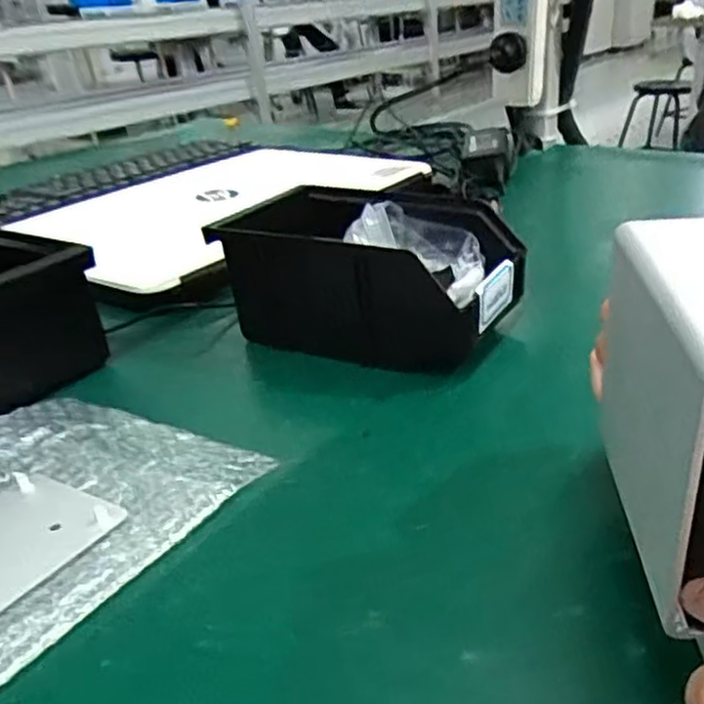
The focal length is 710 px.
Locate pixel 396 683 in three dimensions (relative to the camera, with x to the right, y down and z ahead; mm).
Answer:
(16, 113, 230)

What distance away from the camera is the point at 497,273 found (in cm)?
41.6

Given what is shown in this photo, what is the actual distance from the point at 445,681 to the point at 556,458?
0.449ft

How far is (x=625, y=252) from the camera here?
239 millimetres

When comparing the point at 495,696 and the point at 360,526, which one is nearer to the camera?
the point at 495,696

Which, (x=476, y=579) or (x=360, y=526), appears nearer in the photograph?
(x=476, y=579)

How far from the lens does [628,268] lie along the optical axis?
0.241 metres

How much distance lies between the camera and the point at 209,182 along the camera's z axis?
2.755ft

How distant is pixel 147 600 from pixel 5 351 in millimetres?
195

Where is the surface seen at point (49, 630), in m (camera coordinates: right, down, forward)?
(-0.111, 0.104, 0.267)

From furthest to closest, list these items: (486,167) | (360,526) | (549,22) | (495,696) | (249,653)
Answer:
(549,22) → (486,167) → (360,526) → (249,653) → (495,696)

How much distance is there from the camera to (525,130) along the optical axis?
0.868m

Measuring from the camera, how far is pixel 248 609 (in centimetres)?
26.9

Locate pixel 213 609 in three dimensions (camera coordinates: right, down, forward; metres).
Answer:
(-0.052, 0.100, 0.270)

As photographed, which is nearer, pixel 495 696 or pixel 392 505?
pixel 495 696

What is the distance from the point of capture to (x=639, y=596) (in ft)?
0.814

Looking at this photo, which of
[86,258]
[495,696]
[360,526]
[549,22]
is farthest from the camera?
[549,22]

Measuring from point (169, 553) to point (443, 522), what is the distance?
0.116m

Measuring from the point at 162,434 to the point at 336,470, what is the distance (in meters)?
0.098

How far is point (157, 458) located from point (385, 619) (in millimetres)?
154

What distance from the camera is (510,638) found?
0.240 meters

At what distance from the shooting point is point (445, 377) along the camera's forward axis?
0.409 m
